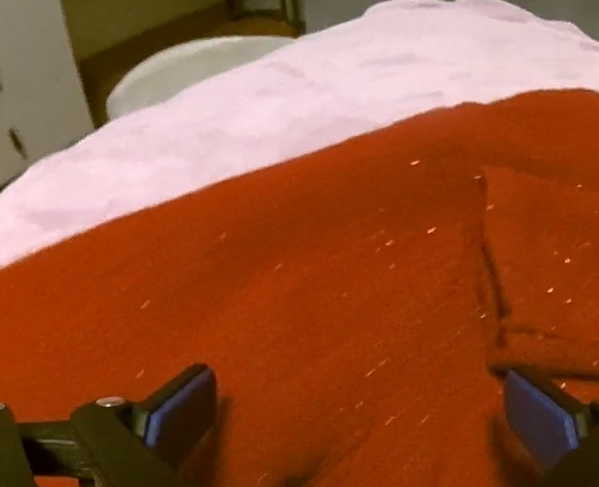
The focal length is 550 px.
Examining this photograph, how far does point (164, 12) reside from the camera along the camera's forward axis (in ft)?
5.382

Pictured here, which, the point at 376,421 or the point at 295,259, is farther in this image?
the point at 295,259

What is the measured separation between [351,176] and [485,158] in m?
0.063

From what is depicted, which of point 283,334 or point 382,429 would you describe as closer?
point 382,429

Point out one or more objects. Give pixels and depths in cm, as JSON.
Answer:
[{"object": "pale pink bed cover", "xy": [356, 62], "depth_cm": 39.7}, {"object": "dark red knit garment", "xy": [356, 254], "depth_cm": 22.1}]

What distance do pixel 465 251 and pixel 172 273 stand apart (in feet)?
0.391

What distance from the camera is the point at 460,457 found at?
0.159 meters

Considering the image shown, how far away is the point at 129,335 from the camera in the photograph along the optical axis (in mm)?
193

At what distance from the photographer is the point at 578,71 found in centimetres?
37.4

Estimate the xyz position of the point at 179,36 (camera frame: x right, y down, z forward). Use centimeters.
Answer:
(-40.4, -67.1, 168.5)

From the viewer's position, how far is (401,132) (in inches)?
9.94

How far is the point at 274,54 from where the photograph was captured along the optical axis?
423 millimetres

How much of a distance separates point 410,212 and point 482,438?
0.105 m

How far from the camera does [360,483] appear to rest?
15.3 centimetres

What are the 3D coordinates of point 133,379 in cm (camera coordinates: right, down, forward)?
(-5.7, 4.6, 17.9)

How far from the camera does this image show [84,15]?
1.433 meters

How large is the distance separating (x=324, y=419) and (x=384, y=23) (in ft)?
1.279

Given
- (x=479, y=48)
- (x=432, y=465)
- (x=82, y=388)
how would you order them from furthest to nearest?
1. (x=479, y=48)
2. (x=82, y=388)
3. (x=432, y=465)
